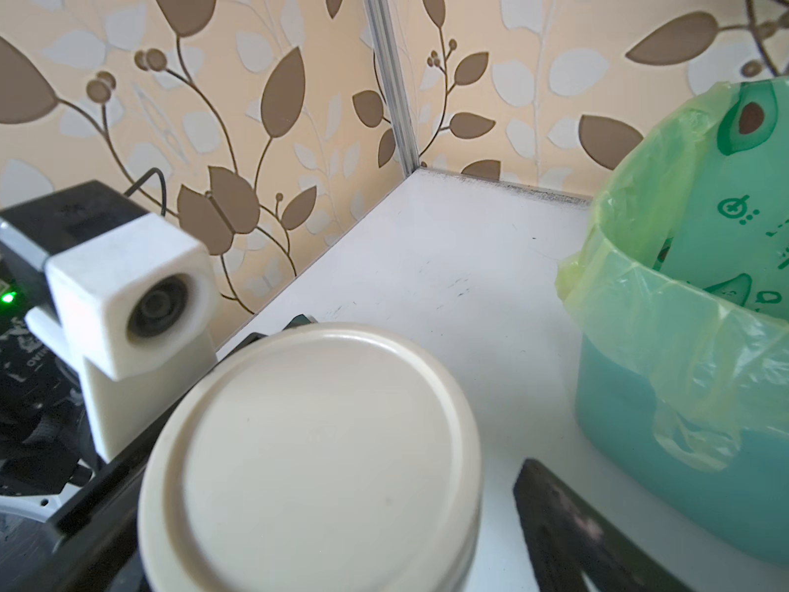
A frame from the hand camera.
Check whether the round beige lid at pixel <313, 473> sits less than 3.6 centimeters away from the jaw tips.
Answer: yes
